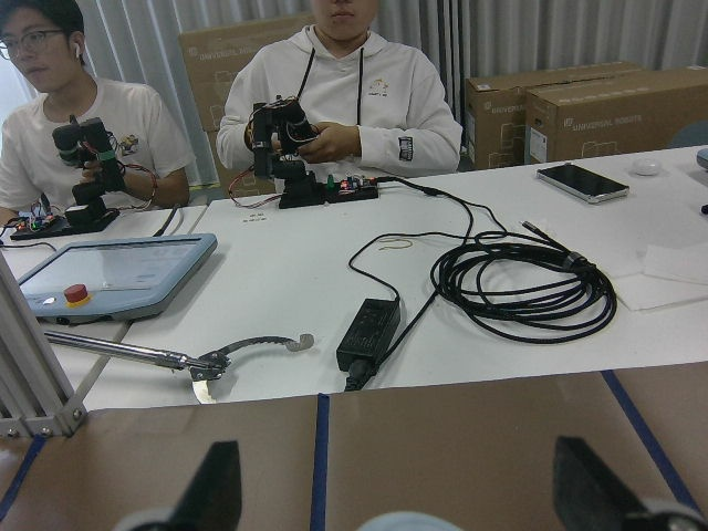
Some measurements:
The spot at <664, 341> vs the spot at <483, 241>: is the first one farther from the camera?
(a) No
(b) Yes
a
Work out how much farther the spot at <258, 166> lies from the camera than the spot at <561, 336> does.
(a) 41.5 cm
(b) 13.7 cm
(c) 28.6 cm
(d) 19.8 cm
a
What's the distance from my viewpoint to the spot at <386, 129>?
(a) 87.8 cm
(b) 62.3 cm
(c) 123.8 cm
c
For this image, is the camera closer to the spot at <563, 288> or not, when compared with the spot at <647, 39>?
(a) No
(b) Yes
b
